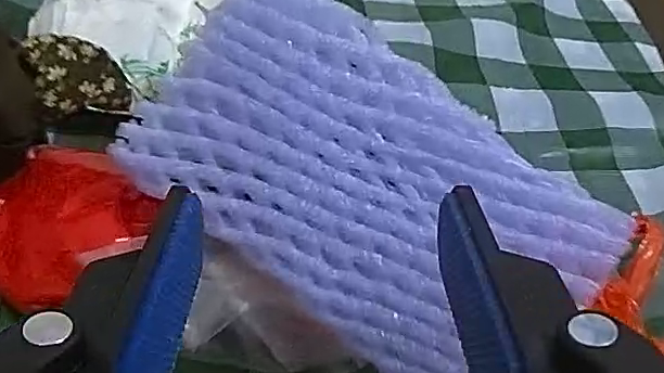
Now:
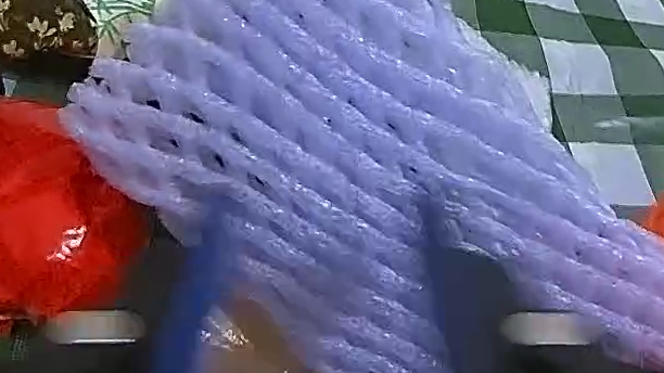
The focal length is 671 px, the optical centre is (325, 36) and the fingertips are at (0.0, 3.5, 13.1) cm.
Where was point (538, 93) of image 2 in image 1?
[486, 131]
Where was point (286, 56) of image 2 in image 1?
[284, 104]
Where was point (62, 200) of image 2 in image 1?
[113, 219]
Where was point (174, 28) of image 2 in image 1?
[192, 80]
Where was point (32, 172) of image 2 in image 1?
[85, 200]
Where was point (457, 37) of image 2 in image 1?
[420, 88]
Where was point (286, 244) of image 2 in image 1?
[301, 251]
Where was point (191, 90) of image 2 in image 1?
[210, 128]
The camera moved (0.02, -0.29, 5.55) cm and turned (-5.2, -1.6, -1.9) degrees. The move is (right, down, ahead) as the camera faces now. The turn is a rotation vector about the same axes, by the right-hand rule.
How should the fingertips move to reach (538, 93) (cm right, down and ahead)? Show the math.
In image 1: (486, 131)
Lens distortion: too large to triangulate
Estimated depth ≈ 24.7 cm
Right of the camera ≈ 8.2 cm
Down from the camera ≈ 2.2 cm
Offset = (right, down, depth) - fingertips = (8.2, 2.2, 24.7) - (0.0, 3.5, 13.1) = (8.2, -1.3, 11.6) cm
Between the fingers? no
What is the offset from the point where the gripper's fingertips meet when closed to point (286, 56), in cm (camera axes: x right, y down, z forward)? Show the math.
In image 1: (284, 104)
Lens distortion: too large to triangulate
Estimated depth ≈ 13.6 cm
Right of the camera = (x - centre x) * depth / focal length = (286 - 325) * 13.6 / 671 = -0.8 cm
Down from the camera = (y - centre y) * depth / focal length = (56 - 36) * 13.6 / 671 = 0.4 cm
Offset = (right, down, depth) - fingertips = (-0.8, 0.4, 13.6) - (0.0, 3.5, 13.1) = (-0.8, -3.1, 0.5) cm
Between the fingers? no
